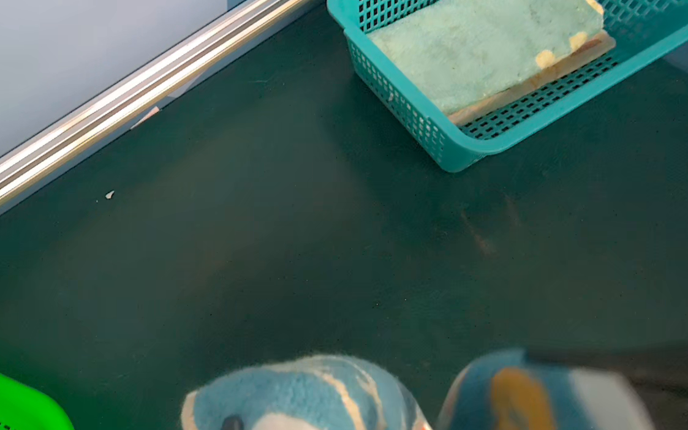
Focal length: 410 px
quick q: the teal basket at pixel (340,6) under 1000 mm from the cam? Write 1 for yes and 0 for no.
1

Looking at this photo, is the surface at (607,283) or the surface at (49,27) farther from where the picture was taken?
surface at (607,283)

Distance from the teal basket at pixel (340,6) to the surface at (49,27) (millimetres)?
325

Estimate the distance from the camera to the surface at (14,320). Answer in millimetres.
392

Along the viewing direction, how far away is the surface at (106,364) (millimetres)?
390

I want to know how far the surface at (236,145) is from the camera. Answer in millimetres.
498

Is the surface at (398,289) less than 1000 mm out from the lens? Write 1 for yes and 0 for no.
1

